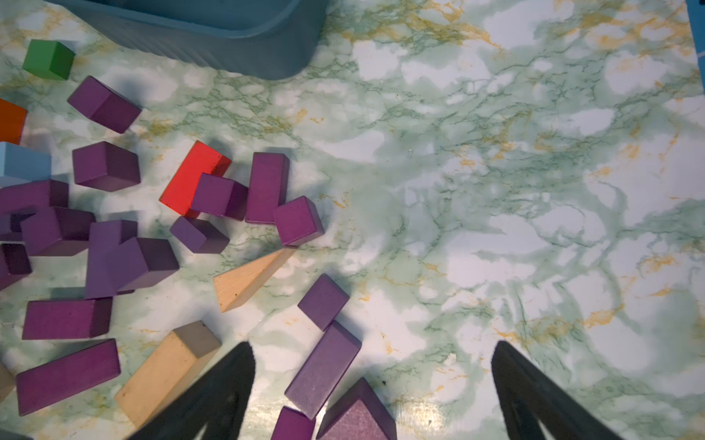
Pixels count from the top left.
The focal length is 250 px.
Which way, right or left in the image, would the purple cube located at (x=96, y=101) be shoved if the purple brick located at (x=314, y=382) were pushed straight into it?
Answer:
Left
Suppose the wrist-camera picture is spun 180 degrees. Of the purple cube located at (x=96, y=101) or the purple brick located at (x=314, y=382), which ends up closer to the image's top?
Answer:
The purple brick
If the purple brick located at (x=314, y=382) and the purple cube located at (x=96, y=101) traded places, would the purple cube located at (x=96, y=101) then be on the right or left of the purple brick located at (x=314, y=382) in the photo?
Answer:
Right
Sorting by position in the frame with the lowest in the image listed first, which of the purple cube located at (x=96, y=101) or the purple brick located at (x=314, y=382) comes first?
Answer:
The purple brick
